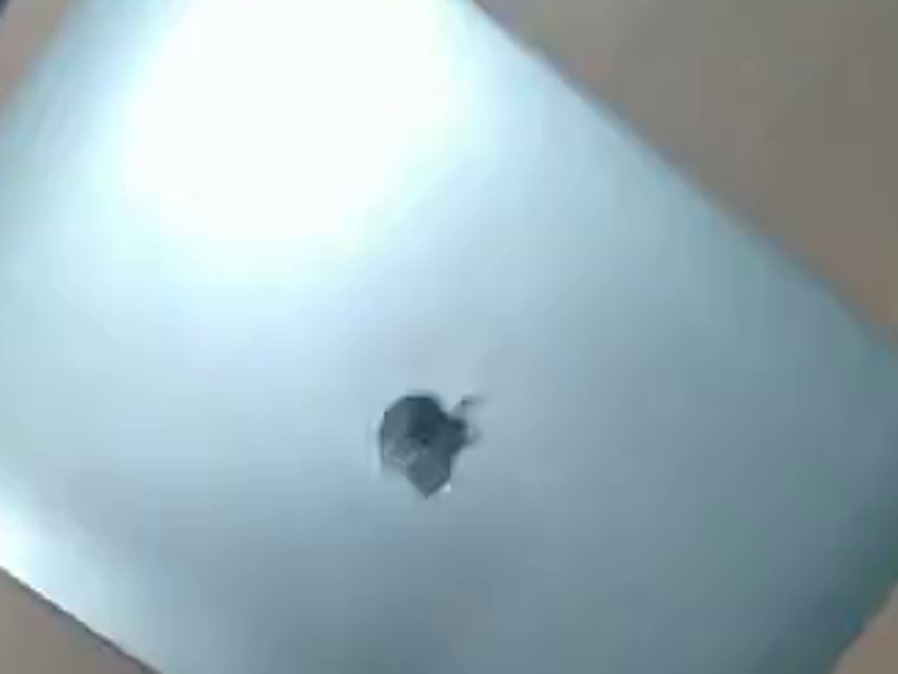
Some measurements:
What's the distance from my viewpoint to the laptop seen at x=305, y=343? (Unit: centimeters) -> 32 centimeters
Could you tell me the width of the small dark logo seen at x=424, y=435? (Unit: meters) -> 0.03 meters
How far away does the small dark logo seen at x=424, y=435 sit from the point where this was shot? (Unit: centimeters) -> 33 centimeters
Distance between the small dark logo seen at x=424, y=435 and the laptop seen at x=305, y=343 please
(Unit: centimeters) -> 5 centimeters
